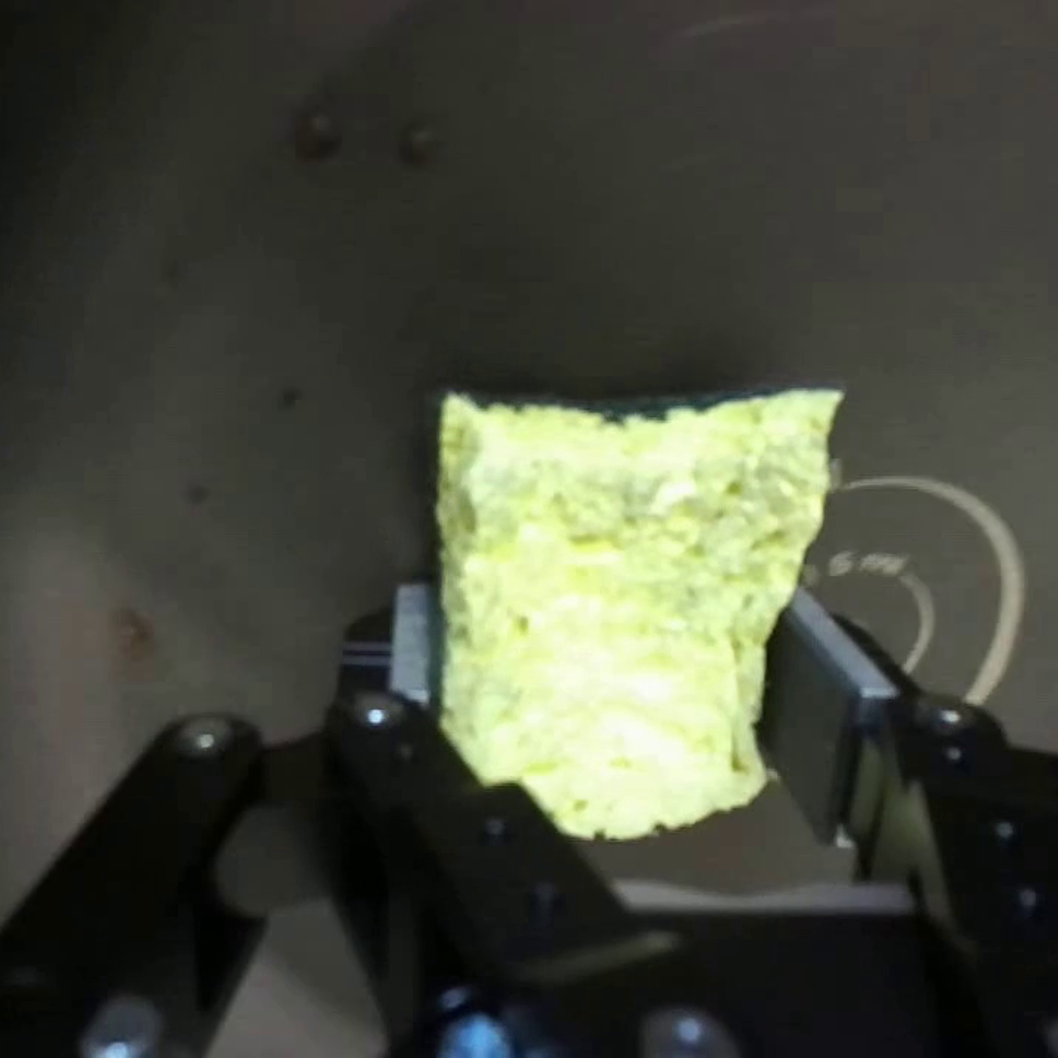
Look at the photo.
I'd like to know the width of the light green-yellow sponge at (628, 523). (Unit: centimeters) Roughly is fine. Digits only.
5

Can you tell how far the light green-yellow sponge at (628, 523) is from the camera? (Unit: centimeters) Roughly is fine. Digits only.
14

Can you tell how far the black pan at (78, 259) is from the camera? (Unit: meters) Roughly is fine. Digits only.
0.14

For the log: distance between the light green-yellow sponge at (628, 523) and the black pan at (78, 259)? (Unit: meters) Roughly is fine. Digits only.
0.08

